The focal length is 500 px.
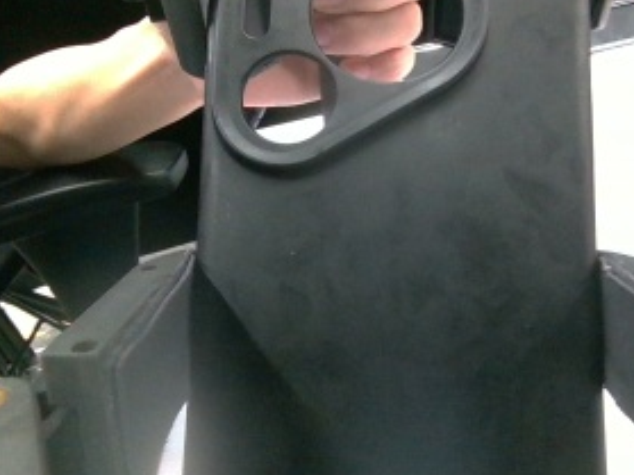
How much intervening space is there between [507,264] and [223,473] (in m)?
0.058

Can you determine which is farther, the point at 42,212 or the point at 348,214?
the point at 42,212

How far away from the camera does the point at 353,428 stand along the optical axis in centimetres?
7.9

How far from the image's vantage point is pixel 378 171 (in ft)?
0.267

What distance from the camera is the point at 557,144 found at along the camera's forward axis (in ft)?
0.263

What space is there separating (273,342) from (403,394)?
0.075 feet

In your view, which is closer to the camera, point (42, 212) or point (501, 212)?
point (501, 212)

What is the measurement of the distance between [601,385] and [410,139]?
2.04 inches

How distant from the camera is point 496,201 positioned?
3.16 inches

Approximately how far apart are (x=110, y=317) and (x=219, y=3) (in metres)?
0.056

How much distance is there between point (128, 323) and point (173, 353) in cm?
1.3

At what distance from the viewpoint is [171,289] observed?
0.259 feet

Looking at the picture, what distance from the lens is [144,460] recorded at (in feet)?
0.232

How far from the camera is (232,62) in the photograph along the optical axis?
0.084 m

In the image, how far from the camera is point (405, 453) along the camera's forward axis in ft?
0.257

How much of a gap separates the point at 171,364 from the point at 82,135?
0.387 m

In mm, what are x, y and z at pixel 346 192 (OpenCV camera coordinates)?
(5, -7, 82)

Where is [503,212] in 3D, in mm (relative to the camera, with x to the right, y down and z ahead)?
(31, -4, 80)

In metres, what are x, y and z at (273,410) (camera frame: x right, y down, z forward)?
(-0.007, 0.028, 0.081)

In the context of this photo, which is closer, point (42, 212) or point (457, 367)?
point (457, 367)

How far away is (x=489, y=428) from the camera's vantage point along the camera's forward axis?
7.8cm
